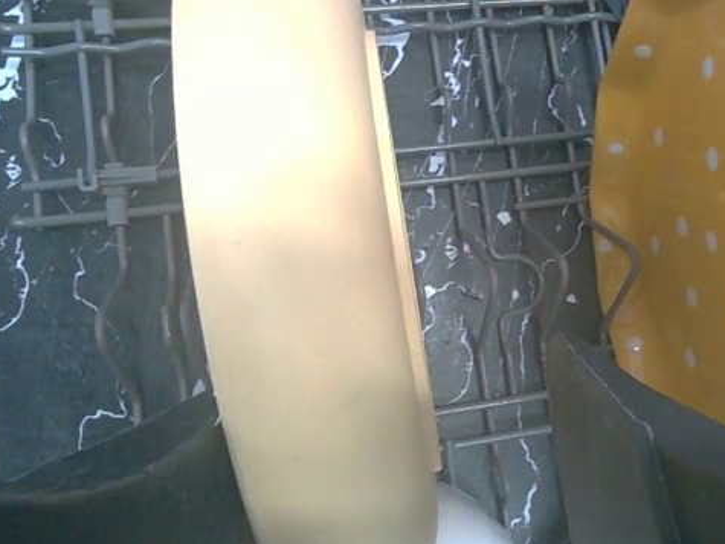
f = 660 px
Of the surface at <429, 19> and the surface at <299, 9>, the one farther from the camera is the surface at <429, 19>.
As the crow flies, the surface at <429, 19> to the surface at <629, 491> is 10.5 in.
Seen from the camera, the surface at <502, 330> lies at a depth of 11.6 in.
